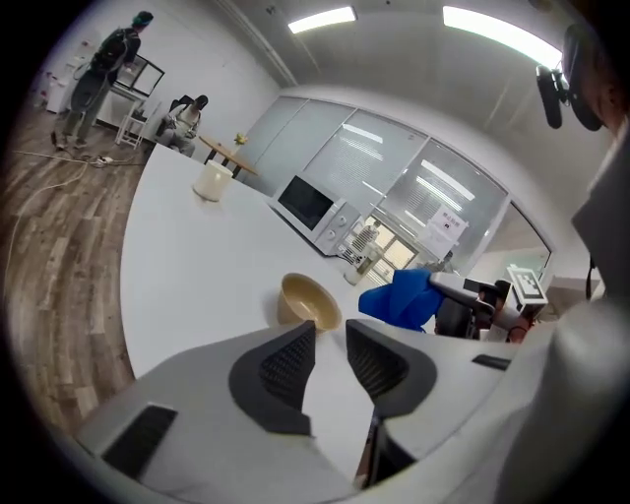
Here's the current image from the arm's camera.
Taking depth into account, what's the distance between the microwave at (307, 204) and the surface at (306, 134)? 1998 millimetres
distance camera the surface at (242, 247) 297 millimetres
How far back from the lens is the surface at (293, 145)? 2002 millimetres
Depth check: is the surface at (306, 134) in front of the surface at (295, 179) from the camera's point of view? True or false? false
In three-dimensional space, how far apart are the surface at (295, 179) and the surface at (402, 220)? 1136 millimetres
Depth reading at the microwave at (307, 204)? 673 millimetres
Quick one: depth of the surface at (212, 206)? 332 millimetres
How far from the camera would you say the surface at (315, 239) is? 645 millimetres
